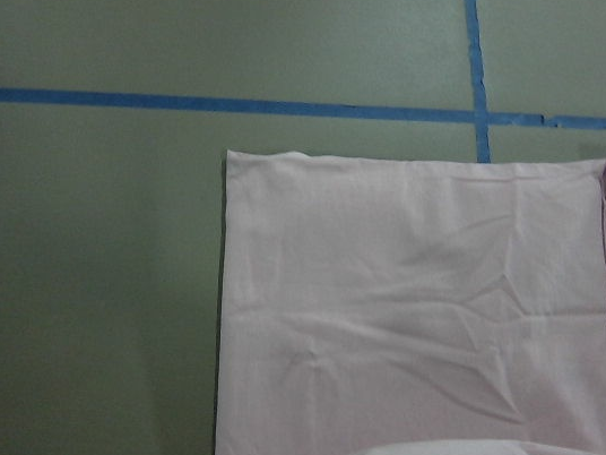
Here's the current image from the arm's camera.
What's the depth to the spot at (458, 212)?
roughly 37.2 cm
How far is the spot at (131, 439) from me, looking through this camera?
roughly 31.8 cm
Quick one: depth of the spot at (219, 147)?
roughly 36.3 cm
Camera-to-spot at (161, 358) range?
roughly 33.0 cm
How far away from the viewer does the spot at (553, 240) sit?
roughly 37.5 cm
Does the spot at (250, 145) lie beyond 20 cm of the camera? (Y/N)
Y
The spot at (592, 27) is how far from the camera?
roughly 41.7 cm
